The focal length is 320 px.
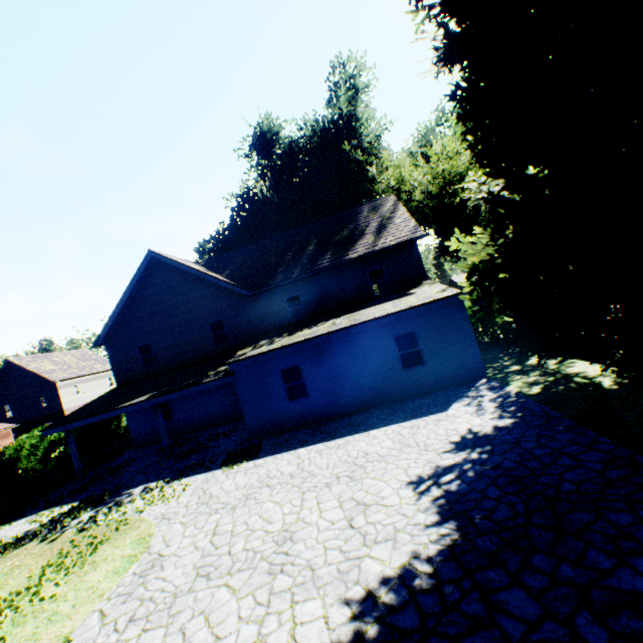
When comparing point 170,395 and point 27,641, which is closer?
point 27,641

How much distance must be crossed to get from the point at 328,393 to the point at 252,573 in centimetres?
831

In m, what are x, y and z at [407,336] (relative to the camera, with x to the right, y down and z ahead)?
(3.59, 0.61, 13.45)

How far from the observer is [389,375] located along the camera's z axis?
1325 cm

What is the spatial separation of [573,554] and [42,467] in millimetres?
28540

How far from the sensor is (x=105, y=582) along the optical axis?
6605mm

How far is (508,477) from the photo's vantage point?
5.99 metres

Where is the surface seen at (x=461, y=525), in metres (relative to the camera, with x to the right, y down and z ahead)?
(2.25, 3.28, 5.15)

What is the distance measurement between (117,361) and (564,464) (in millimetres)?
22784

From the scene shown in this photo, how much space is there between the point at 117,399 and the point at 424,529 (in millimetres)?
16628

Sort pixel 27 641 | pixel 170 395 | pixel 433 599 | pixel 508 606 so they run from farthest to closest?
pixel 170 395 → pixel 27 641 → pixel 433 599 → pixel 508 606

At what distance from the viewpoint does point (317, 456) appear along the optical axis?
9.74 meters

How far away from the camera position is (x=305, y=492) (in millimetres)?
7770

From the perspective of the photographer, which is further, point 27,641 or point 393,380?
point 393,380

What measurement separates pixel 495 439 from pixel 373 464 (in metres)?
2.97

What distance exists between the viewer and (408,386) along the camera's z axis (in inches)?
518

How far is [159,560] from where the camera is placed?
681 cm

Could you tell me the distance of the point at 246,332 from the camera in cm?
1927

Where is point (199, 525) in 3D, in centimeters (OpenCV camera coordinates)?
(-294, 493, 775)

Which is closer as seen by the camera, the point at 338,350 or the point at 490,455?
the point at 490,455

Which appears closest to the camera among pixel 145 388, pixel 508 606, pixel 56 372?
pixel 508 606

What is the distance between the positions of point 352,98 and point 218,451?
31.1 meters

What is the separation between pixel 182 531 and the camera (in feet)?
25.3
